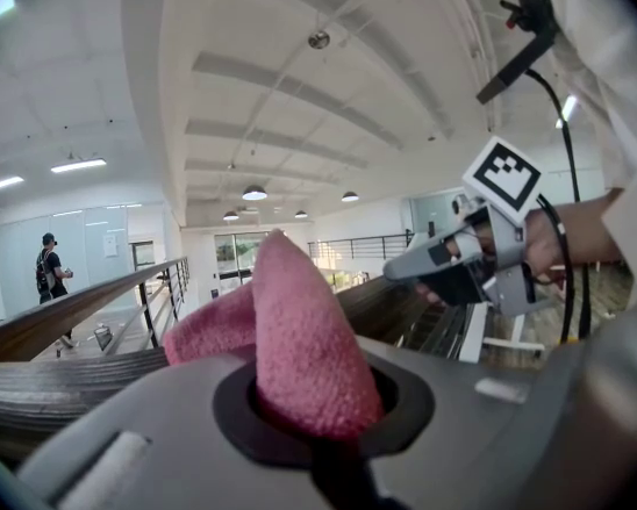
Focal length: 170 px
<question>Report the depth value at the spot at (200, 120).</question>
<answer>7.9ft</answer>
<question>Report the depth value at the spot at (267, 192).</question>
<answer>21.6ft</answer>
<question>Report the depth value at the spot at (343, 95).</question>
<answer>8.3ft</answer>
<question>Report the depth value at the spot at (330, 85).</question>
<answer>7.3ft</answer>
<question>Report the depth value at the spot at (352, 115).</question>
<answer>10.0ft</answer>
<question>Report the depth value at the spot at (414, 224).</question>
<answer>20.6ft</answer>
